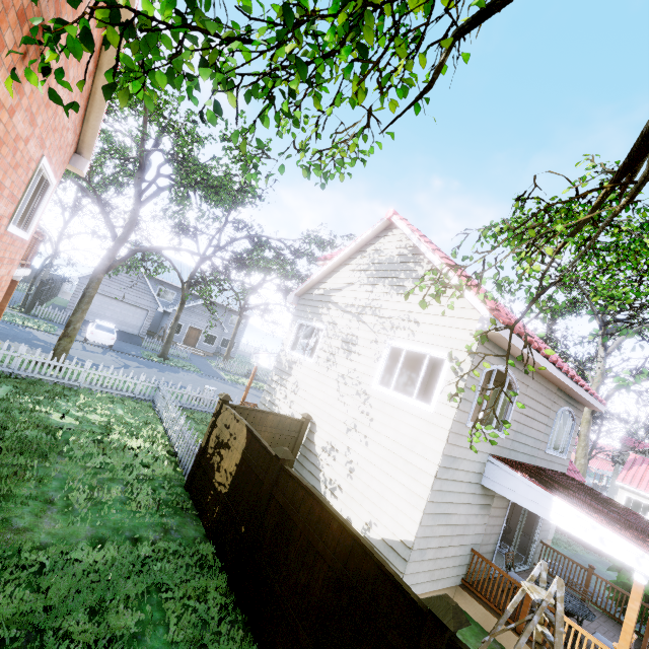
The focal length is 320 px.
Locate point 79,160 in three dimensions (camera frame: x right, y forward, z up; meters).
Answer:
(-5.77, 7.64, 3.86)

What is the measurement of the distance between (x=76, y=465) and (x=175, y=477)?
7.41ft

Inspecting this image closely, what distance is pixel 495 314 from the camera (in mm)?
6707

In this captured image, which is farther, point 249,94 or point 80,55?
point 249,94

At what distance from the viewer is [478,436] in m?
6.22

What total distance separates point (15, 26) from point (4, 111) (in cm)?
91

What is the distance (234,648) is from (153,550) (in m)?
2.35

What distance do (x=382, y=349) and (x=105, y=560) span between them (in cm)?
715

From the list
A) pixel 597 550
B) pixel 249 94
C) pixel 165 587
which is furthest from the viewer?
pixel 597 550

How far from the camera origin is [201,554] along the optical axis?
6.28m

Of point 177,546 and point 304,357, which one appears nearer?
point 177,546

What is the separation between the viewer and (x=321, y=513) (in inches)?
186

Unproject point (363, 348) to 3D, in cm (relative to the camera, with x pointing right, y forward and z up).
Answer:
(117, 971, -71)

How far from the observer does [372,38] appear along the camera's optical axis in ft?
10.1

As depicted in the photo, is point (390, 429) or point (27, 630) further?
point (390, 429)

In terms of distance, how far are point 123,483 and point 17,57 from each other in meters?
7.90

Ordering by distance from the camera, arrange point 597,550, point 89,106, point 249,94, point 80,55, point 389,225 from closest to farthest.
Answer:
point 80,55 < point 249,94 < point 89,106 < point 389,225 < point 597,550

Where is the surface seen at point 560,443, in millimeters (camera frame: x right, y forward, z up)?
(7947, 10938, -4016)

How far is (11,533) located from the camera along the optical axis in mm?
5176

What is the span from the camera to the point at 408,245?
9.77m

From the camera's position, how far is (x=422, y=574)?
6965mm

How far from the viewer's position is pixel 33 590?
4441mm

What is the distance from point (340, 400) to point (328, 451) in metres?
1.49
